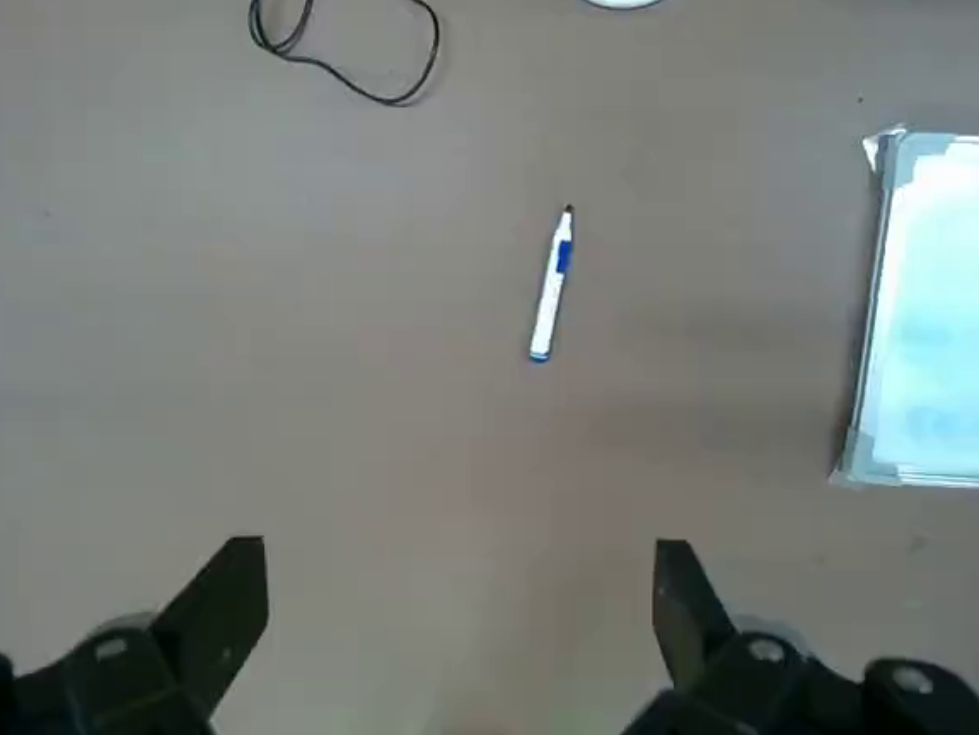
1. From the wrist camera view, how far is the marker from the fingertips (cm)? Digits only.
42.8
